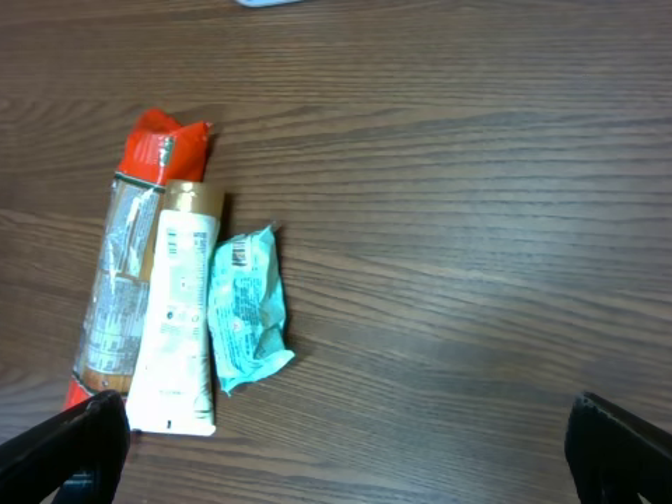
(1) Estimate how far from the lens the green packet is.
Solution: About 13.9 inches
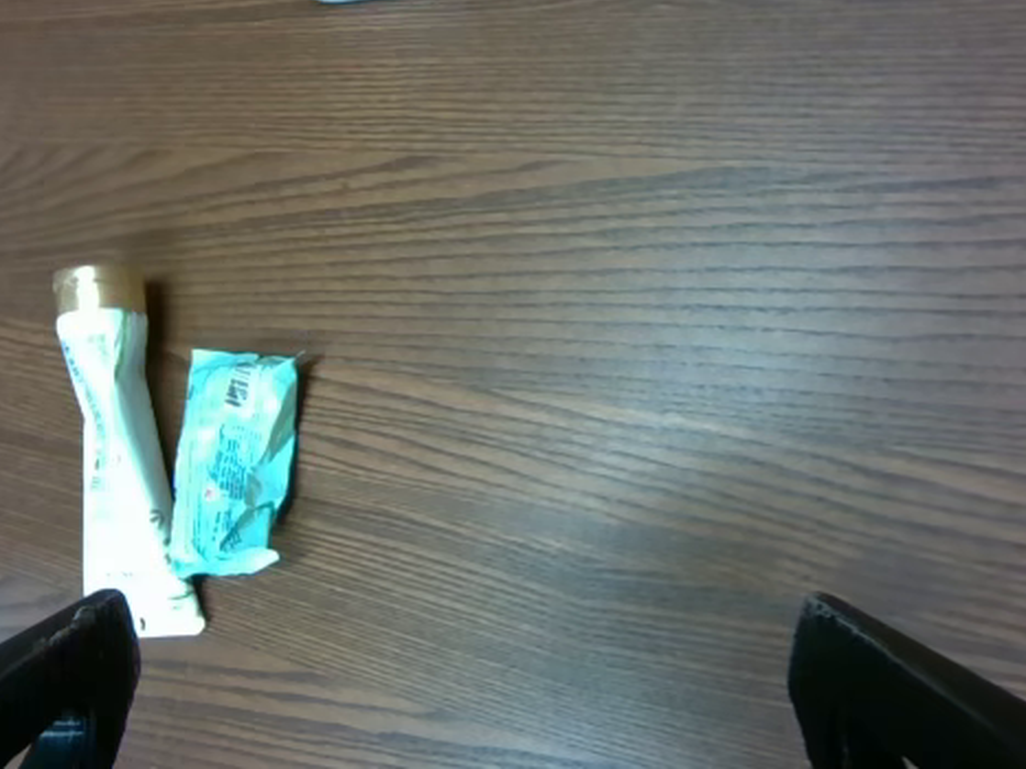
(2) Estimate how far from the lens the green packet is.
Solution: About 14.4 inches
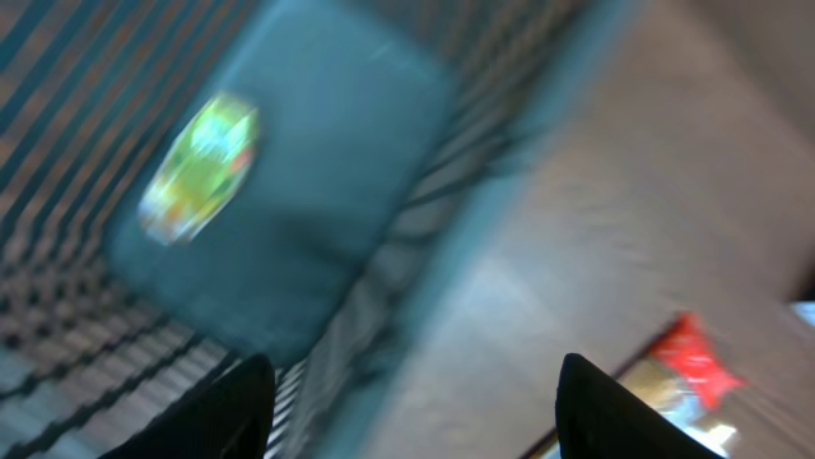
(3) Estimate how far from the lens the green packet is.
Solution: About 16.7 inches
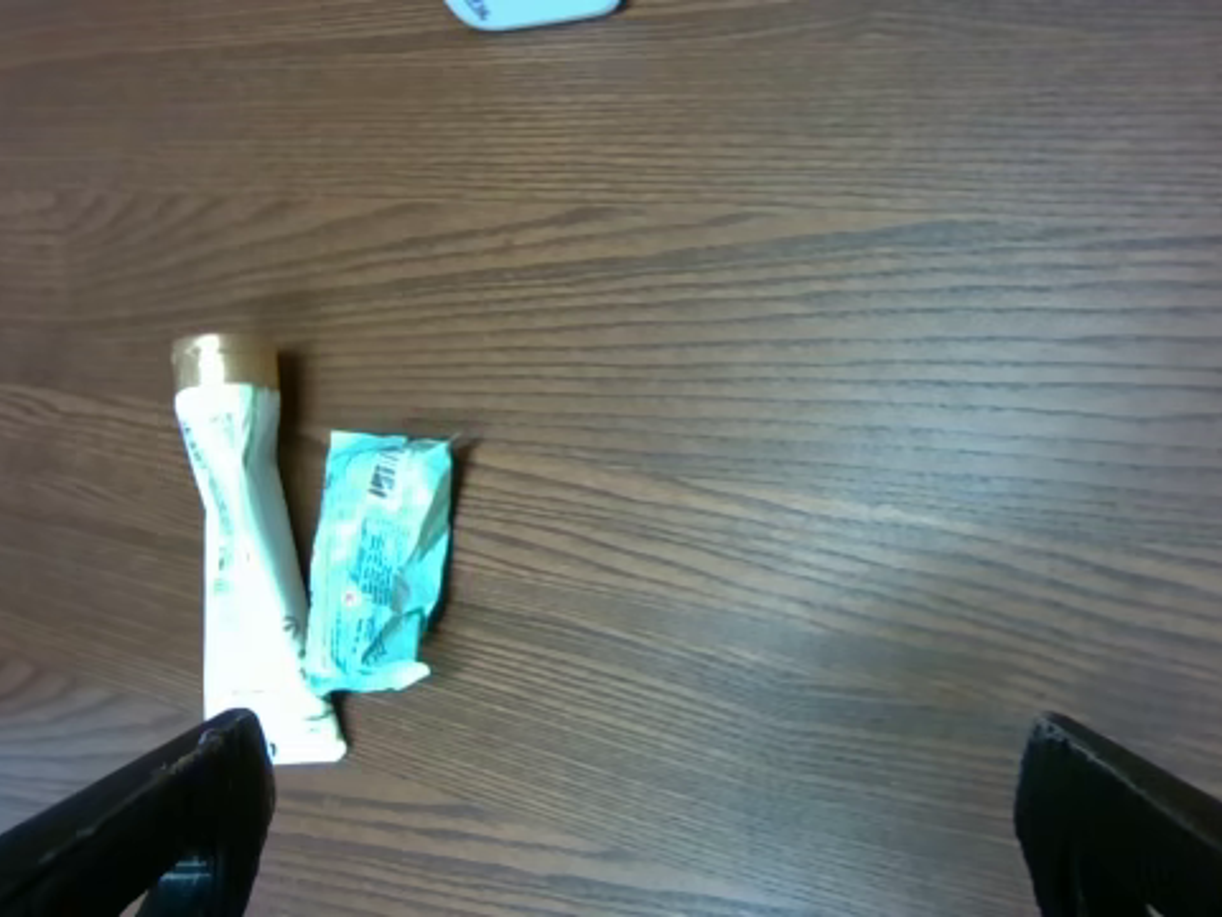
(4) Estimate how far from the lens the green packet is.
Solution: About 14.5 inches
